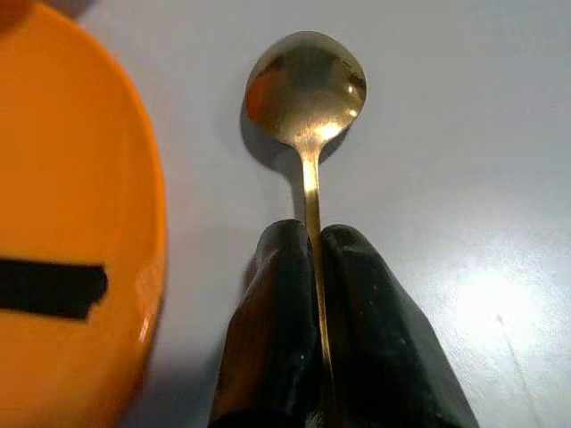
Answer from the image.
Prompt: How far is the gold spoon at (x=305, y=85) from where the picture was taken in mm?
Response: The camera sees the gold spoon at (x=305, y=85) at a depth of 114 millimetres.

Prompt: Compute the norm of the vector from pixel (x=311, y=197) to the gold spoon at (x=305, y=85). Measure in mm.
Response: The real-world distance between pixel (x=311, y=197) and the gold spoon at (x=305, y=85) is approximately 36 millimetres.

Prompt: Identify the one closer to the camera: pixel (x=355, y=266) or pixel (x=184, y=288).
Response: Of pixel (x=355, y=266) and pixel (x=184, y=288), the camera is closer to pixel (x=355, y=266).

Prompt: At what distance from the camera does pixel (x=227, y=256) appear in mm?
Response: The distance between the lens and pixel (x=227, y=256) is 113 millimetres.

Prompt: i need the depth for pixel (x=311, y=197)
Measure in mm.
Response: From where the picture was taken, pixel (x=311, y=197) is about 108 millimetres away.

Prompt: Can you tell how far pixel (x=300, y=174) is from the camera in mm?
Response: Seen from the camera, pixel (x=300, y=174) lies at a depth of 119 millimetres.

